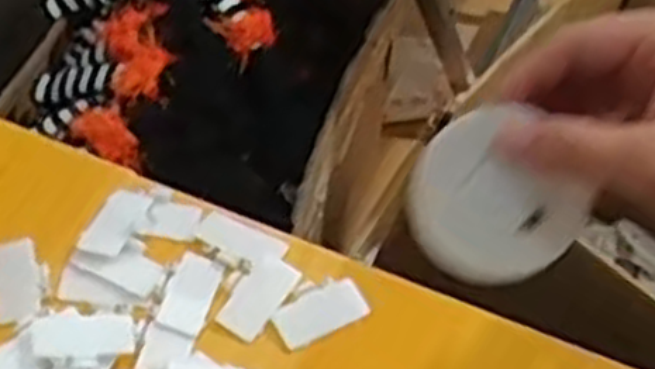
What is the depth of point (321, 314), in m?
0.517
